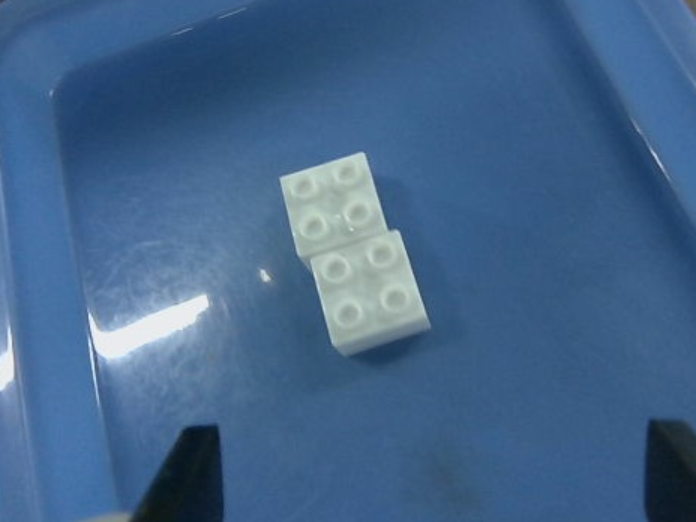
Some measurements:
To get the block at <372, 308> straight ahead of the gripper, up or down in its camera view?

up

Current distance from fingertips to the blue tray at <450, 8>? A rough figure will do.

0.19 m

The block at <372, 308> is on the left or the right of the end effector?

left

